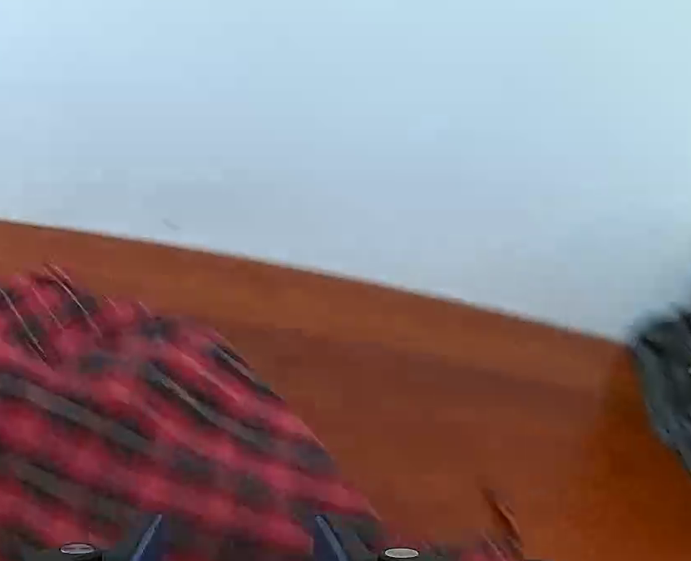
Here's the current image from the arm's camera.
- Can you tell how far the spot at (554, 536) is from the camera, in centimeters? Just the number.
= 41
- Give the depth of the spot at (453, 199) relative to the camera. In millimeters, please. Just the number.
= 604
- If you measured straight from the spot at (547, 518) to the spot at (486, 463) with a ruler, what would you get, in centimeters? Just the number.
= 6
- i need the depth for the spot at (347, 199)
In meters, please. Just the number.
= 0.59
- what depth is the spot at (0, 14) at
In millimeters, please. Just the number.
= 442
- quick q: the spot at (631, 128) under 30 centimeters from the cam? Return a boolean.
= False
